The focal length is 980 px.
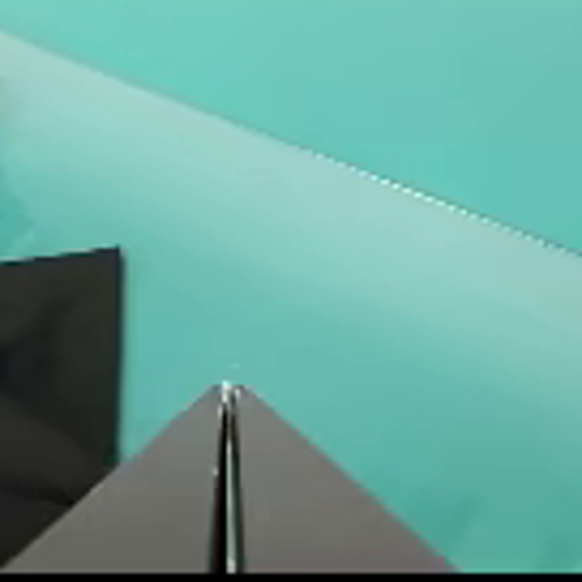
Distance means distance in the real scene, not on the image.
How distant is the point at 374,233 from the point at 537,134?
157mm

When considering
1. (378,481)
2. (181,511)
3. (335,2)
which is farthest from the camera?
(335,2)

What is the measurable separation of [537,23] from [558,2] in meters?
0.032

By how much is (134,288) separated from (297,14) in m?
0.324

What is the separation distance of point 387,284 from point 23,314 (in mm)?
277

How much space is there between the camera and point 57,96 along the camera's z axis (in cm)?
88.8

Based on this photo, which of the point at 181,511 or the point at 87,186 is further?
the point at 87,186

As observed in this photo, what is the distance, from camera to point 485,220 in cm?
76.4

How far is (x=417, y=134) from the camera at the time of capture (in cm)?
81.8

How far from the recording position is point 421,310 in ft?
2.382

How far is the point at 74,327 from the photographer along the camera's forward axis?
2.399ft

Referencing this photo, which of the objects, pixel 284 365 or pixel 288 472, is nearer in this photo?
pixel 288 472

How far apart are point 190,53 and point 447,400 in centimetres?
41.5

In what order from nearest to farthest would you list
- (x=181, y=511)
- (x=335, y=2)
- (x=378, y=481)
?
1. (x=181, y=511)
2. (x=378, y=481)
3. (x=335, y=2)

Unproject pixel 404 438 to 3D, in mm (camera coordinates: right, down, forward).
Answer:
(75, 99, 673)

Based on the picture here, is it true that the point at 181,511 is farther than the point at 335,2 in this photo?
No

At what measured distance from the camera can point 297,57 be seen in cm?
88.3

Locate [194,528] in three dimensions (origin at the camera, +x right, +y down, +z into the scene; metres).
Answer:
(-0.011, 0.027, 0.113)

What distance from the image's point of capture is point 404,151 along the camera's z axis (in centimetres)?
81.0

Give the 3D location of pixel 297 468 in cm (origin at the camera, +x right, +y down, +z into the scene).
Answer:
(0.1, 2.4, 13.5)

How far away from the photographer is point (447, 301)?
729mm

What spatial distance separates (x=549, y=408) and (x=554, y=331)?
0.196 feet

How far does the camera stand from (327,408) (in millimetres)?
690
